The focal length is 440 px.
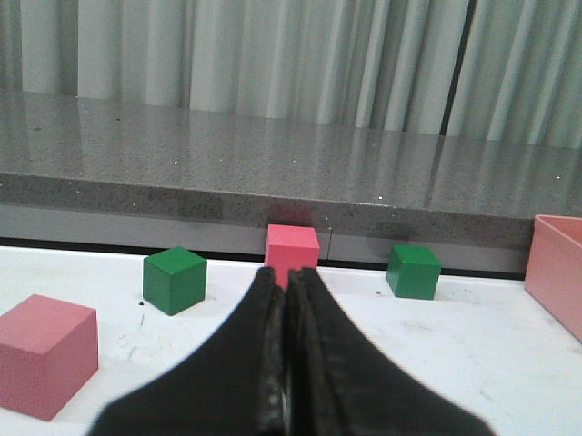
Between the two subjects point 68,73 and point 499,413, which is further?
point 68,73

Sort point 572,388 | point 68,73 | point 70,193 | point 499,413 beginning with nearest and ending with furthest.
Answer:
point 499,413 < point 572,388 < point 70,193 < point 68,73

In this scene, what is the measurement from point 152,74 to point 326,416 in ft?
3.802

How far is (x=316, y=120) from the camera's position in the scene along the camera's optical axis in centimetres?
118.9

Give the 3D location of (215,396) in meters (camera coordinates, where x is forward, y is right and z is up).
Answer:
(0.061, -0.010, -0.027)

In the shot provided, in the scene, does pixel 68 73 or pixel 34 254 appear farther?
pixel 68 73

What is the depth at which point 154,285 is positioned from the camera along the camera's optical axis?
0.467 meters

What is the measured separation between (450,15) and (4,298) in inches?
43.44

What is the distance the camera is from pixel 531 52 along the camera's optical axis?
1.177 meters

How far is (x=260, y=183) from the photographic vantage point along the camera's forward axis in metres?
0.612

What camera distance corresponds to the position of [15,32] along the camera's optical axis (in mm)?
1093

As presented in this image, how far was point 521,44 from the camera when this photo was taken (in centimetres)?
114.2

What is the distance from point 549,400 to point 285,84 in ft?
3.013

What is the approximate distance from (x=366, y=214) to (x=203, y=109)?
70.4 centimetres

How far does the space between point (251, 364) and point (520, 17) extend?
1.296 m

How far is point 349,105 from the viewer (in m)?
1.199

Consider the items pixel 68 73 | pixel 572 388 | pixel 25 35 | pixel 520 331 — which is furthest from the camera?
pixel 68 73

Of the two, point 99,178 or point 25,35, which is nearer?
point 99,178

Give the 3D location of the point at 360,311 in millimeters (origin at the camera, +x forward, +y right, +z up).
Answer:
(514, 79, -131)

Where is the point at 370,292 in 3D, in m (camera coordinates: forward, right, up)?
(0.557, 0.098, -0.118)

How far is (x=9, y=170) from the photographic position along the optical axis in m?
0.549

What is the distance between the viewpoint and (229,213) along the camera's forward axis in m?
0.574

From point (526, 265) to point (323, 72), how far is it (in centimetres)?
71.1
